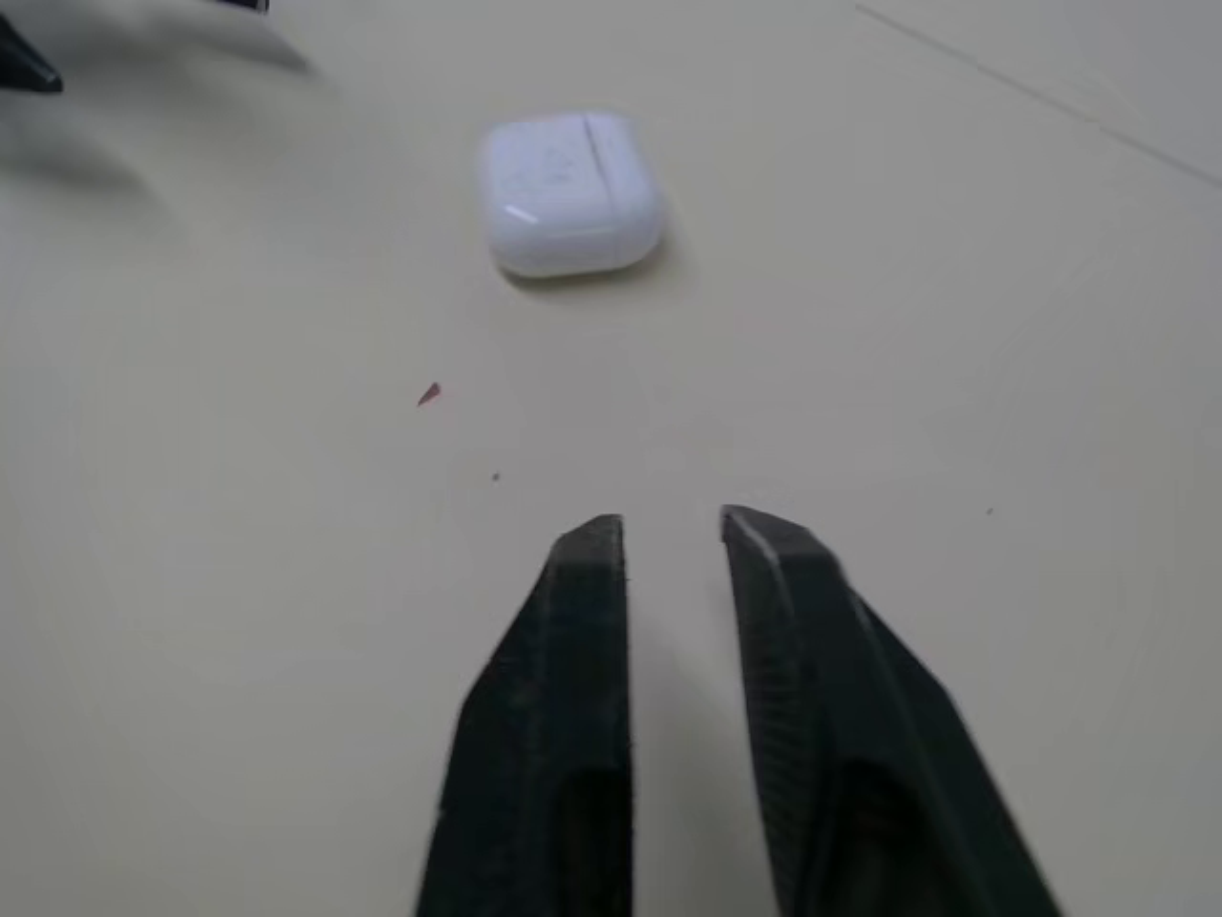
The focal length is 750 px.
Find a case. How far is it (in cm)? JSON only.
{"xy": [569, 191], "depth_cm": 17.8}
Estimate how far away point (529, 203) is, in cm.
17.6
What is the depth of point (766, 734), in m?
0.07
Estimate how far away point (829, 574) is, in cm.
7.4
